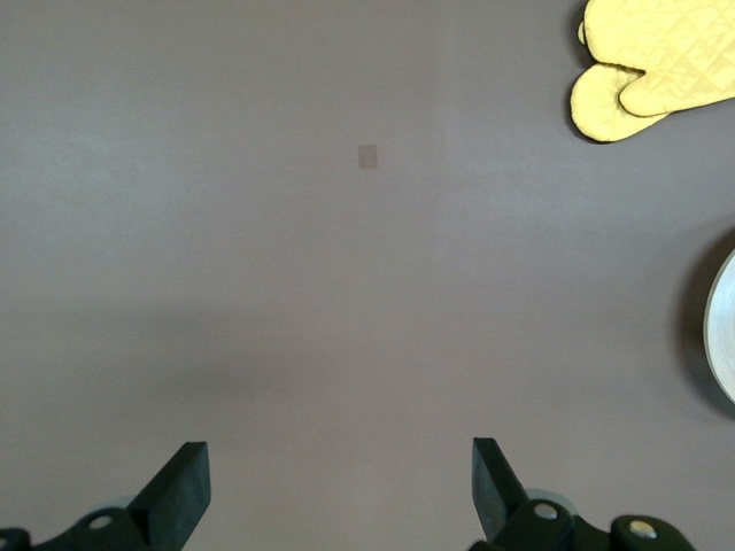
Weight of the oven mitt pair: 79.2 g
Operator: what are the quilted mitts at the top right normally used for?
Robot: They protect your hands when handling hot cookware.
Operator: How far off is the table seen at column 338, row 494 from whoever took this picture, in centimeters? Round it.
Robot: Around 62 cm
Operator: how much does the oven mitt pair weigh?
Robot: The oven mitt pair weighs 79.2 g.
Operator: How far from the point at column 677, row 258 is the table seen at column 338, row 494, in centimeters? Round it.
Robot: Around 57 cm
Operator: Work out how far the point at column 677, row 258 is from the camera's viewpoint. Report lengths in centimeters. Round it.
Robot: Around 60 cm
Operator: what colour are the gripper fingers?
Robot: The gripper fingers are black.
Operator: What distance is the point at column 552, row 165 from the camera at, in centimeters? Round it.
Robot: Around 58 cm
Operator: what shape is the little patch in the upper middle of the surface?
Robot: roughly square
